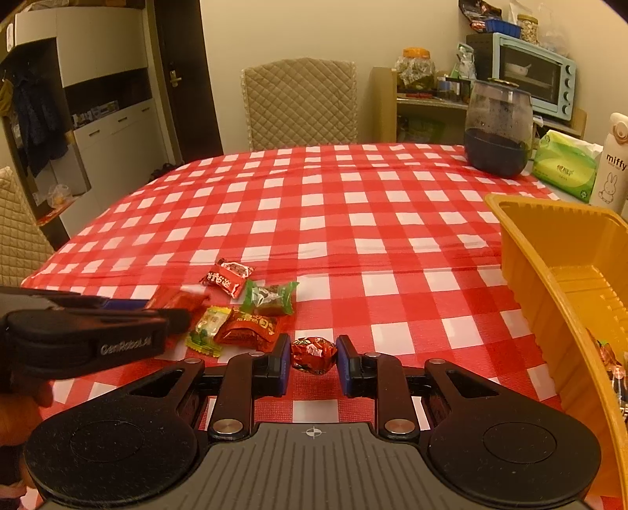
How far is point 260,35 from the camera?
0.96 meters

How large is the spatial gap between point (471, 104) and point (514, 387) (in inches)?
17.79

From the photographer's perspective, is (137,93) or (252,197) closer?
(252,197)

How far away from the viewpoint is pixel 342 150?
0.52 m

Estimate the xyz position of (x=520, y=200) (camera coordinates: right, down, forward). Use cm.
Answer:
(18.8, -6.4, 21.1)

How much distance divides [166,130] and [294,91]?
2310 mm

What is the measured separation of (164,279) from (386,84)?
963 mm

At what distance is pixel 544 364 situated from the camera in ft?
0.52

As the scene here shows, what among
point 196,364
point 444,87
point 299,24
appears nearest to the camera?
point 196,364

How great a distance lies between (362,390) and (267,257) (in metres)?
0.20

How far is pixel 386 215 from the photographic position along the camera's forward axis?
0.33m

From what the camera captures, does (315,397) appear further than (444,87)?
No

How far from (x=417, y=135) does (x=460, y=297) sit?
4.015ft

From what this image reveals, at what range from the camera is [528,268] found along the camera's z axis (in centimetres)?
17.0

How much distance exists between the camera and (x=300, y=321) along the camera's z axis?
21.8 cm

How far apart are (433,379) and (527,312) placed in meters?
0.18

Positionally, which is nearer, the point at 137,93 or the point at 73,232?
the point at 73,232

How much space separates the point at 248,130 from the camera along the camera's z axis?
1027mm

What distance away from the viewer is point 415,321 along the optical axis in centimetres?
20.8

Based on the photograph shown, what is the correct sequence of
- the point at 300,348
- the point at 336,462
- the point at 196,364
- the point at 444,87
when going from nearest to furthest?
the point at 336,462 → the point at 196,364 → the point at 300,348 → the point at 444,87

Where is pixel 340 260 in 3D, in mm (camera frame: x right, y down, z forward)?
(26, -9, 268)

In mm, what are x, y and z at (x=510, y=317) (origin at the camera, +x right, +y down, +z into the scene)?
(162, 38, 198)

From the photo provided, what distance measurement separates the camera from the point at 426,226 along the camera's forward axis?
303 mm
